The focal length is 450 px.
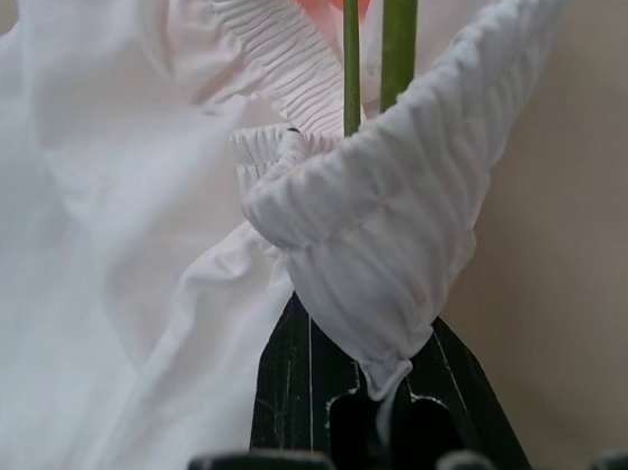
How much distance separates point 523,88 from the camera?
0.276ft

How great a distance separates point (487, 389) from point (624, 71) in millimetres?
213

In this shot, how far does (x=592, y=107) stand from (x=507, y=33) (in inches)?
6.20

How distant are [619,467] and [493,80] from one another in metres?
0.06

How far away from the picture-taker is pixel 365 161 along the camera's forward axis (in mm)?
68

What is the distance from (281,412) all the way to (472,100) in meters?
0.06

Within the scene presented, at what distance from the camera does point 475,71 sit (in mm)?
76

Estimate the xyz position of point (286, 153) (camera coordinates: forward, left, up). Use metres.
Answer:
(0.081, 0.005, 0.015)

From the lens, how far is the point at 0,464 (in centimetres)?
14.4

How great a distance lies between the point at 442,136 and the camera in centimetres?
7.4

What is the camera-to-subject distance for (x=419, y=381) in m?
0.06

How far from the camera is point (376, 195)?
6.8 cm

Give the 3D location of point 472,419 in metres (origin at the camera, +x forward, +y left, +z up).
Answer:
(0.058, -0.021, -0.024)

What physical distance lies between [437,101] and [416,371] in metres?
0.04

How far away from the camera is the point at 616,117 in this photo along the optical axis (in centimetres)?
20.0

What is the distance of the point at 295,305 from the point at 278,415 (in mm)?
18

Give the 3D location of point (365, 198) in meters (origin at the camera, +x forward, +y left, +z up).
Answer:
(0.067, -0.008, 0.006)

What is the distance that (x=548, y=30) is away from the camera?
0.08 metres
